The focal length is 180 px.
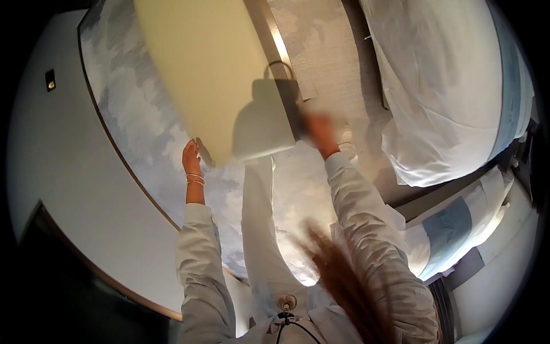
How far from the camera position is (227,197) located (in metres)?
1.13

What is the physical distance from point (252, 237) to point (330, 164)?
34.3cm

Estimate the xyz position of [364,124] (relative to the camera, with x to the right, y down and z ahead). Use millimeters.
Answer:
(477, -241, 845)

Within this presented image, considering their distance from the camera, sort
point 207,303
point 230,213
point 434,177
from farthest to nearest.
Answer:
point 230,213, point 434,177, point 207,303

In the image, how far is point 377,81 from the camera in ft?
2.34

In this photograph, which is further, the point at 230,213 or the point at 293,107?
the point at 230,213

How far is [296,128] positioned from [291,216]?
86.2 centimetres

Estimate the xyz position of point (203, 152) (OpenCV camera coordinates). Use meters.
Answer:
(-0.232, -0.054, 0.530)

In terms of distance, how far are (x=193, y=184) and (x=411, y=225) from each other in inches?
43.81

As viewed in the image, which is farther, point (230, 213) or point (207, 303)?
point (230, 213)

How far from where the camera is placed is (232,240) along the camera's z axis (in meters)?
1.39

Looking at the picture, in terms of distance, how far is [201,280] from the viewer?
27.1 centimetres

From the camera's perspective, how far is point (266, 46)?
14.99 inches

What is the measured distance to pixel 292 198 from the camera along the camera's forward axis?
45.03 inches

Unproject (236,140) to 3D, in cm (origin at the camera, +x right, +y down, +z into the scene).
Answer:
(-11.9, -8.5, 51.6)

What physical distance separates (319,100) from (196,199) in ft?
2.29

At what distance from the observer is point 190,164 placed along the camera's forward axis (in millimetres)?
414

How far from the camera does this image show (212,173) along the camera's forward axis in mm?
1005

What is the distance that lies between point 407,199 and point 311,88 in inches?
36.28

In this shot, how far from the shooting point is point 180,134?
885 millimetres

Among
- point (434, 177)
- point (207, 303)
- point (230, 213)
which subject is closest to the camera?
point (207, 303)

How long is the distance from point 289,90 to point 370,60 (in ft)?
1.83

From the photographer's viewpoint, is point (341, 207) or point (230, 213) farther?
point (230, 213)
